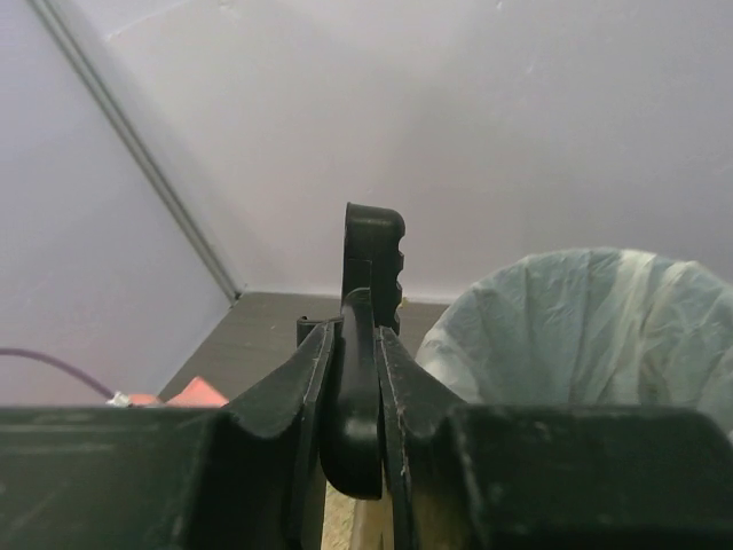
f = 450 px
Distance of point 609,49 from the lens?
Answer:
49.7 centimeters.
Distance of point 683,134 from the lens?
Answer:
52.1 centimeters.
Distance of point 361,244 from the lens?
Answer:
19.1 centimeters.
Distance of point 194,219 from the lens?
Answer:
103.0 centimeters.
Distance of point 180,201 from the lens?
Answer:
100.0 centimeters.
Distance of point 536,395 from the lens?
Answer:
47.3 centimeters.
